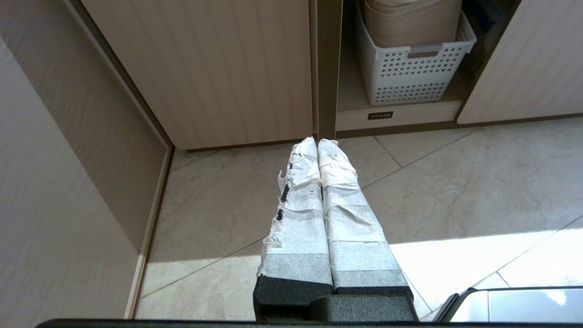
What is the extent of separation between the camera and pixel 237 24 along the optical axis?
58.7 cm

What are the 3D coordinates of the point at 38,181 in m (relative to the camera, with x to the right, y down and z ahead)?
(-0.404, 0.021, 0.464)

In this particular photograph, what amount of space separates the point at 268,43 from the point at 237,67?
94mm

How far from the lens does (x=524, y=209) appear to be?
2.449 ft

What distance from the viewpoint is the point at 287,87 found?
2.384 ft

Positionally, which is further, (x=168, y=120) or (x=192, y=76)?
(x=168, y=120)

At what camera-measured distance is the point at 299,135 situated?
0.878 meters

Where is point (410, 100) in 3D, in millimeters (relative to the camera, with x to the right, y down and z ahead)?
(352, -204, 881)

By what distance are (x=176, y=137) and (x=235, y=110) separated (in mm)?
208

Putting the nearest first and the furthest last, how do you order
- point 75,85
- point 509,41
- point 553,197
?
point 75,85, point 509,41, point 553,197

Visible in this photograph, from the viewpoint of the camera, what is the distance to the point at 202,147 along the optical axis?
89.6 cm

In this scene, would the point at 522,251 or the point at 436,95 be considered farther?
the point at 436,95

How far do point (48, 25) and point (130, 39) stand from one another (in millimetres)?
134

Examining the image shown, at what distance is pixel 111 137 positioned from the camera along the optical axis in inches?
25.91

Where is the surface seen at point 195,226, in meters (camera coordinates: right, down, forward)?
(-0.263, 0.156, 0.799)

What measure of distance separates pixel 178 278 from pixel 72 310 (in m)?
0.236

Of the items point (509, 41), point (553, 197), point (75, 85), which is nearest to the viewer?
point (75, 85)

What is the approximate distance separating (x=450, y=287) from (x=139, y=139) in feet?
2.760

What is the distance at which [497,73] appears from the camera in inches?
28.25

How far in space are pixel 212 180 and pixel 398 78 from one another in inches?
23.84

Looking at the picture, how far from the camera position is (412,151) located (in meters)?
0.884

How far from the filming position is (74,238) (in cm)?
52.8

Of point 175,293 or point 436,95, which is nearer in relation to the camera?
point 175,293
